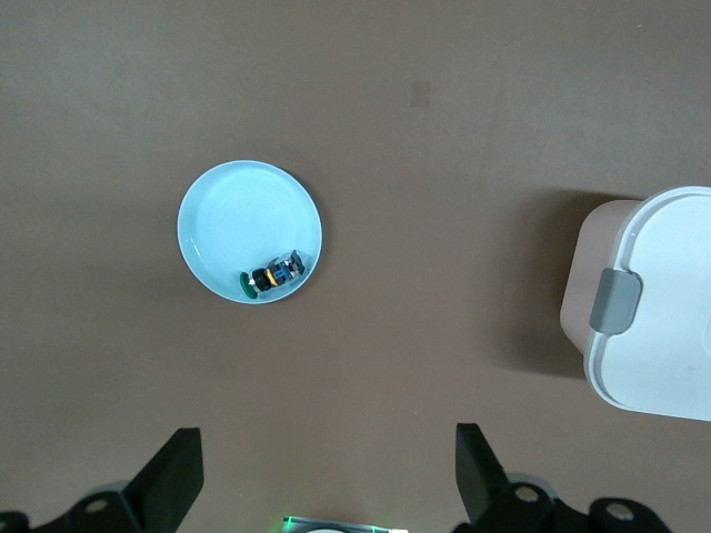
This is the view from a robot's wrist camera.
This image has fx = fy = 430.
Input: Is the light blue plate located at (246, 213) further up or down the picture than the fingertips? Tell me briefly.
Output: The light blue plate located at (246, 213) is further up in the picture.
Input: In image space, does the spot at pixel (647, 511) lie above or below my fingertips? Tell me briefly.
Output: In the picture, the spot at pixel (647, 511) is below the fingertips.
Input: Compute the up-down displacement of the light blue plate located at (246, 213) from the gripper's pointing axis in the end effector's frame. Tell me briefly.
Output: Approximately 4.0 inches up.
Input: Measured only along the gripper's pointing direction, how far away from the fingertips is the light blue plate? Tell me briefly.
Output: 16.0 inches forward.
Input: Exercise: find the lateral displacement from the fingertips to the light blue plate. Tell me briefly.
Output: About 5.4 inches left, I think.
